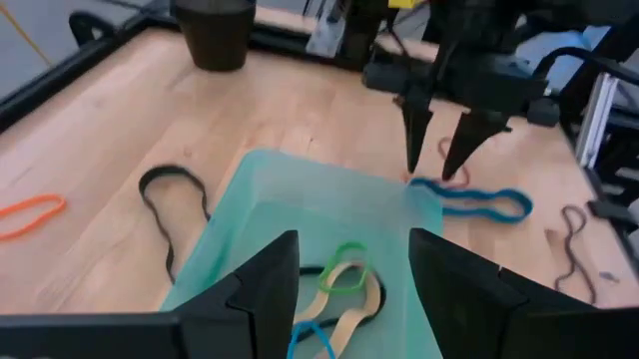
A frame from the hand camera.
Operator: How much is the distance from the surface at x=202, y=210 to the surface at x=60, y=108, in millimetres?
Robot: Estimated: 245 mm.
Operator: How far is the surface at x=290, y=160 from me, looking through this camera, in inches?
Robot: That's 12 in.
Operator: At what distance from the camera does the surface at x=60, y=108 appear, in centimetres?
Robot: It's roughly 40 cm from the lens.
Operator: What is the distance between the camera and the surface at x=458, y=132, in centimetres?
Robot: 32 cm from the camera.
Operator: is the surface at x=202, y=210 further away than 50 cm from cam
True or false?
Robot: false
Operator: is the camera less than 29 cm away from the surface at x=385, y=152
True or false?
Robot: false
